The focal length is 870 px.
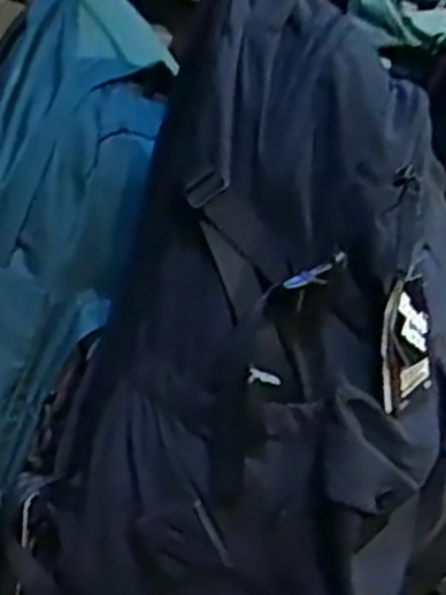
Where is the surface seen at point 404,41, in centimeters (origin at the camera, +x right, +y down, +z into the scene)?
(17.4, -24.7, 91.7)

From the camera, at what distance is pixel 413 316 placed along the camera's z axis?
0.55m

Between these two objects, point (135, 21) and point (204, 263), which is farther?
point (135, 21)

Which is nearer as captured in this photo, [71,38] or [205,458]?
[205,458]

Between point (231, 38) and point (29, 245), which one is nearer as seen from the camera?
point (231, 38)

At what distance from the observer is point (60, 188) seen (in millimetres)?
653

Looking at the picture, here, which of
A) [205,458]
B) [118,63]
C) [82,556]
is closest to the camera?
[205,458]

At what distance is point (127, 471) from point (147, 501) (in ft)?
0.08

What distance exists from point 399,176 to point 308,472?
0.593ft

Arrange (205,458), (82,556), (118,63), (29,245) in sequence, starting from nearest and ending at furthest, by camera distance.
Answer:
(205,458)
(82,556)
(29,245)
(118,63)

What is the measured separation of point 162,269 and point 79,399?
13.9 cm

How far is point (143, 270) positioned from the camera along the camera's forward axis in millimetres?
558

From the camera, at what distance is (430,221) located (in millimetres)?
647

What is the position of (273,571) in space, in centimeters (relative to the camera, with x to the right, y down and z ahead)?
(3.2, 17.3, 54.2)

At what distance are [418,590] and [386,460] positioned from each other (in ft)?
2.21

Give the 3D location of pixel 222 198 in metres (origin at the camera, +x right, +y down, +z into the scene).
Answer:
(-0.001, -0.057, 0.524)

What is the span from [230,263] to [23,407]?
24.1 cm

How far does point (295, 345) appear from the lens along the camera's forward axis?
1.715 feet

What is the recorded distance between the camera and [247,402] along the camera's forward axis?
0.51 m

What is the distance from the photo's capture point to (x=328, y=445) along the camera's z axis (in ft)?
1.72

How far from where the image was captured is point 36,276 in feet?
2.14

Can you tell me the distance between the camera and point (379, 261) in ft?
1.72

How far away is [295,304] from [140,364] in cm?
10.9
